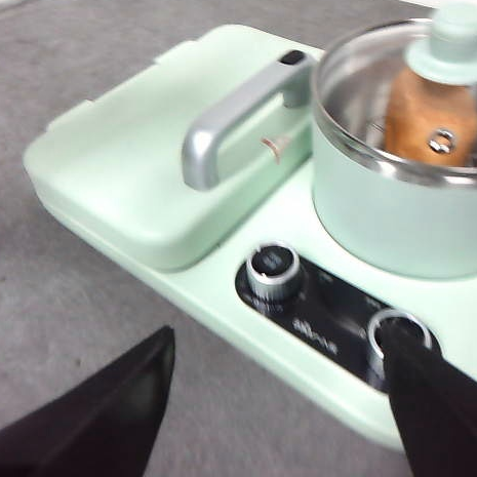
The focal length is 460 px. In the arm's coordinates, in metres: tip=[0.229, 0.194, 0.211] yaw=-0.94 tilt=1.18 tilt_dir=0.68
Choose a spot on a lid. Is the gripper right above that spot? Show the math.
Lid: at (454, 35)
Going straight down, the gripper lands: below the picture
Gap right in the picture ≈ 0.092 m
Gap up in the picture ≈ 0.177 m
Picture right, in the arm's axes = (cos(yaw), sin(yaw)) = (cos(-0.94), sin(-0.94)) = (0.590, -0.808)
Picture up, in the arm's axes = (-sin(yaw), cos(yaw)) = (0.808, 0.590)
Move = gap right · picture right + gap up · picture up = 0.092 · (0.590, -0.808) + 0.177 · (0.808, 0.590) = (0.197, 0.030) m
Target = tip + move = (0.229, 0.194) + (0.197, 0.030) = (0.426, 0.224) m
Length of the move = √(0.197² + 0.030²) = 0.199 m
Lined up (within 0.02 m)? 0.199 ≥ 0.02, so no
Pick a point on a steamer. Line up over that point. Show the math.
Steamer: at (422, 225)
Going straight down, the gripper lands: below the picture
Gap right in the picture ≈ 0.072 m
Gap up in the picture ≈ 0.119 m
Picture right, in the arm's axes = (cos(yaw), sin(yaw)) = (cos(-0.94), sin(-0.94)) = (0.590, -0.808)
Picture up, in the arm's axes = (-sin(yaw), cos(yaw)) = (0.808, 0.590)
Move = gap right · picture right + gap up · picture up = 0.072 · (0.590, -0.808) + 0.119 · (0.808, 0.590) = (0.139, 0.012) m
Target = tip + move = (0.229, 0.194) + (0.139, 0.012) = (0.368, 0.206) m
Length of the move = √(0.139² + 0.012²) = 0.140 m
Lined up to begin with (within 0.02 m)? 0.140 ≥ 0.02, so no
